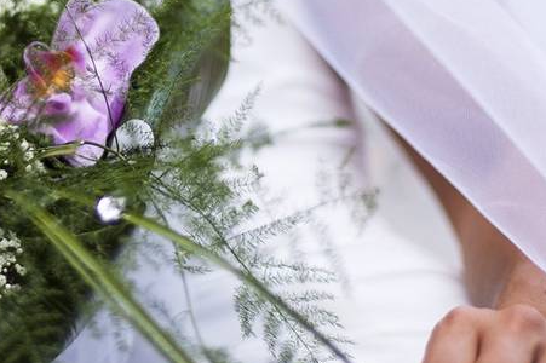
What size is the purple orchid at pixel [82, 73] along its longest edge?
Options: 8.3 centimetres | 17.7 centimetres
8.3 centimetres
